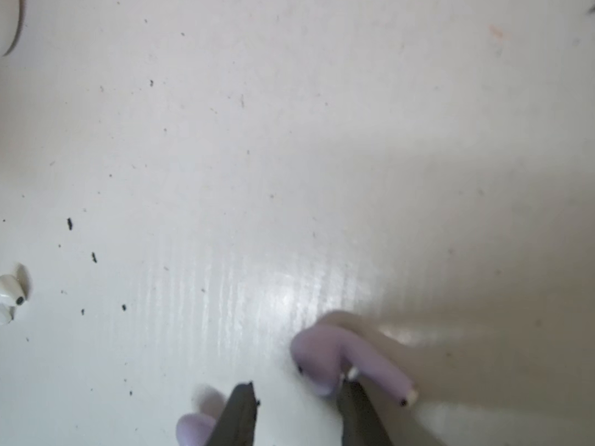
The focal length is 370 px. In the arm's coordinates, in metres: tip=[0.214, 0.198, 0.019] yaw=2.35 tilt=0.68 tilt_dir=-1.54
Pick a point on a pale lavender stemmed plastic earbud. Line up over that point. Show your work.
Pale lavender stemmed plastic earbud: at (332, 355)
Spot straight below the gripper: (309, 387)
Gap right in the image: about 0.008 m
Gap up in the image: about 0.011 m
Image right, in the arm's axes = (cos(yaw), sin(yaw)) = (cos(2.35), sin(2.35)) = (-0.703, 0.711)
Image up, in the arm's axes = (-sin(yaw), cos(yaw)) = (-0.711, -0.703)
Move = gap right * image right + gap up * image up = 0.008 * (-0.703, 0.711) + 0.011 * (-0.711, -0.703) = (-0.013, -0.002) m
Goal = tip + move = (0.214, 0.198) + (-0.013, -0.002) = (0.201, 0.196) m
Length of the move = sqrt((-0.013)^2 + (-0.002)^2) = 0.013 m
Lined up already (within 0.02 m)? 0.013 < 0.02, so yes
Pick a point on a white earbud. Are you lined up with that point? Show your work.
White earbud: at (6, 295)
Spot straight below the gripper: (309, 387)
Gap right in the image: about -0.166 m
Gap up in the image: about 0.001 m
Image right, in the arm's axes = (cos(yaw), sin(yaw)) = (cos(2.35), sin(2.35)) = (-0.703, 0.711)
Image up, in the arm's axes = (-sin(yaw), cos(yaw)) = (-0.711, -0.703)
Move = gap right * image right + gap up * image up = -0.166 * (-0.703, 0.711) + 0.001 * (-0.711, -0.703) = (0.116, -0.119) m
Goal = tip + move = (0.214, 0.198) + (0.116, -0.119) = (0.330, 0.079) m
Length of the move = sqrt(0.116^2 + (-0.119)^2) = 0.166 m
Lined up (within 0.02 m)? 0.166 >= 0.02, so no
